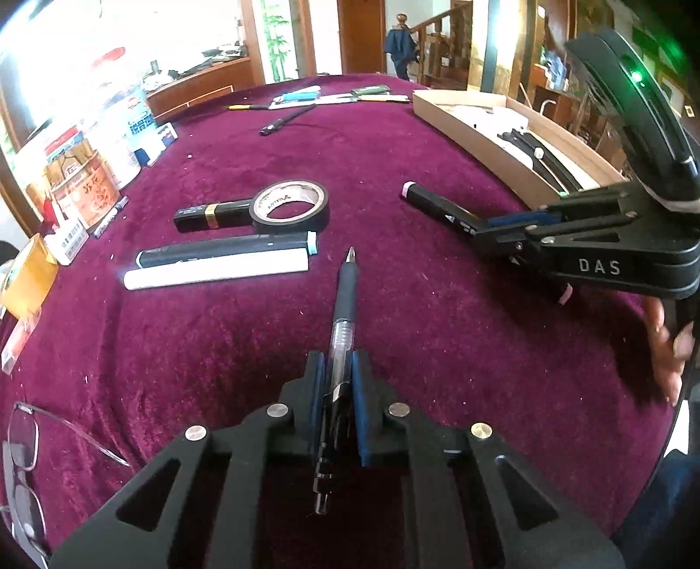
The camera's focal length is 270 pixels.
hey which is further back, the teal cap at (312, 243) or the surface at (486, 395)
Reply in plain English.
=> I'd go with the teal cap at (312, 243).
What distance separates the cardboard tray at (481, 139) from the camera? [centimetres] A rough figure will do. Reply in plain English.
=> 22cm from the camera.
how much farther is the surface at (358, 84) compared to the maroon tablecloth at (438, 342)
[centimetres] A rough figure will do. Reply in plain English.
=> That's about 35cm.
Find the real distance, not the image one, between the maroon tablecloth at (438, 342) and the surface at (368, 374). [centimetres] A rough figure will do. Reply in plain English.
=> Close to 5cm.
